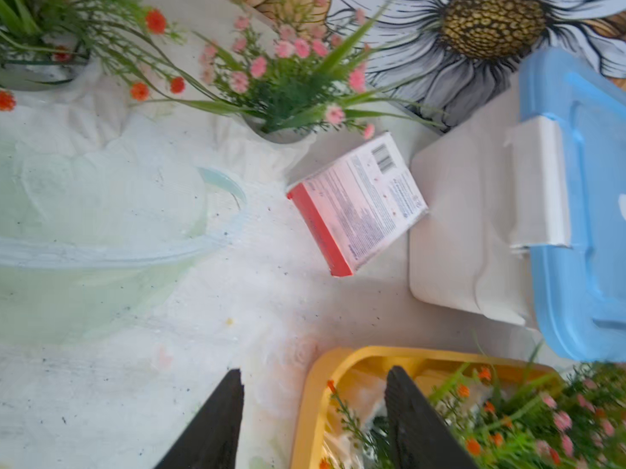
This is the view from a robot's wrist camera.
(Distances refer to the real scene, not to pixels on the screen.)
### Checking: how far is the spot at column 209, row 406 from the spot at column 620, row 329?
30.1 cm

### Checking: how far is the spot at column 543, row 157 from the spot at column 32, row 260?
39.4 cm

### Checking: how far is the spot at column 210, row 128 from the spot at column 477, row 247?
28.4 cm

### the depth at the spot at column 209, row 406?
7.6 cm

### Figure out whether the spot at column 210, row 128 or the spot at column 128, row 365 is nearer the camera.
the spot at column 128, row 365

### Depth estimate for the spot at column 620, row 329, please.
21.8 cm

